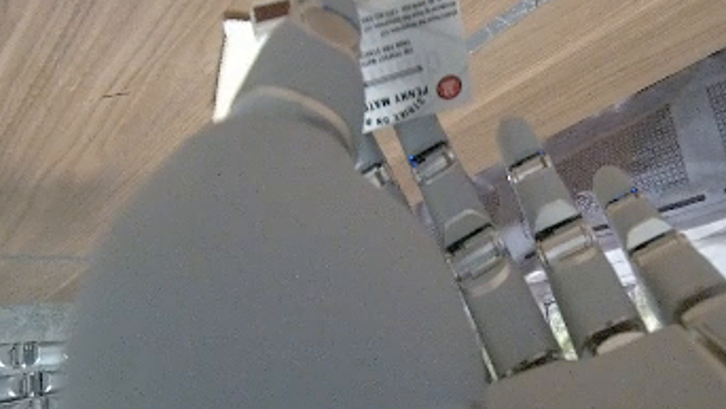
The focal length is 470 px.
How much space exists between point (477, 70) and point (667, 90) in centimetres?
25.3

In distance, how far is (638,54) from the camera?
459mm

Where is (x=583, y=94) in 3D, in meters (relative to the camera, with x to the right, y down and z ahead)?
(0.256, -0.119, 0.519)

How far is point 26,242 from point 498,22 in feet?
1.862

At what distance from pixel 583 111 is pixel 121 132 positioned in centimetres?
48.2

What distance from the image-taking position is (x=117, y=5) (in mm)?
331

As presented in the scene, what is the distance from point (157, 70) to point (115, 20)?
0.052m

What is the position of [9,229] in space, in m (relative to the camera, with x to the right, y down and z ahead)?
(-0.358, 0.030, 0.600)

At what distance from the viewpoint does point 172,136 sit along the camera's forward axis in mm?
474

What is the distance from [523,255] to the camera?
0.582 meters

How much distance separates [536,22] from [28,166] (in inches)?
17.49

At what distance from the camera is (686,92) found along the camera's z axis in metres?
0.481

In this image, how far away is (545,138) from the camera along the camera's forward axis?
619mm

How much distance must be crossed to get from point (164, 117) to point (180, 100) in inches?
1.15

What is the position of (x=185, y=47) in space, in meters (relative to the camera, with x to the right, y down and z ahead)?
(-0.114, -0.095, 0.370)

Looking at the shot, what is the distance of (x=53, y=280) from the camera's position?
2.568ft

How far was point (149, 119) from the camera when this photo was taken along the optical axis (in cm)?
44.5

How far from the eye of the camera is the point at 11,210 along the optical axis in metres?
0.558
